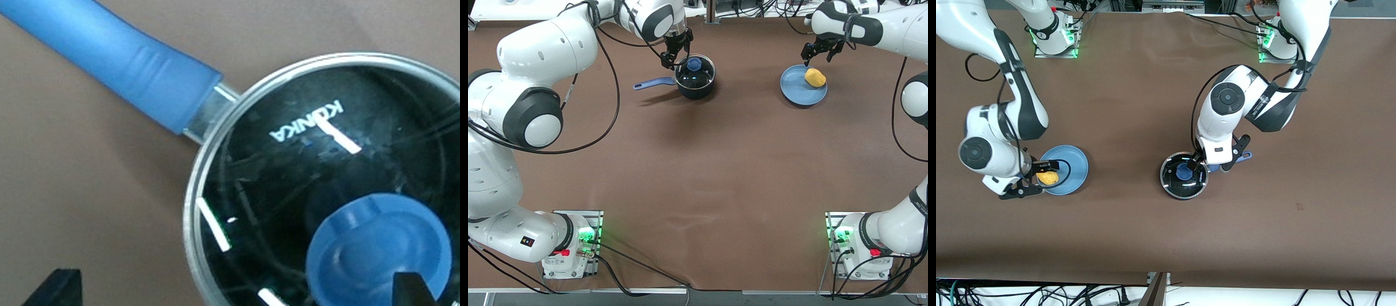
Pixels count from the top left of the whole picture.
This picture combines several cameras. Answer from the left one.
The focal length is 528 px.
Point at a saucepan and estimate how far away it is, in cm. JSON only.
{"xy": [355, 212], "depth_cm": 21.7}
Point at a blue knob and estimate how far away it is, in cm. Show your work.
Pixel: (379, 264)
Edge pixels: (313, 300), (440, 221)
Size in pixels = √((440 − 313)² + (300 − 221)²) = 150 px
True size ≈ 6.1 cm
Distance = focal length × true size ÷ size in pixels = 528 × 6.1 ÷ 150 = 21.5 cm
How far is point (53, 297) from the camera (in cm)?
13.0
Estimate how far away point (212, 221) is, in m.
0.27
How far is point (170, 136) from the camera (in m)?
0.34
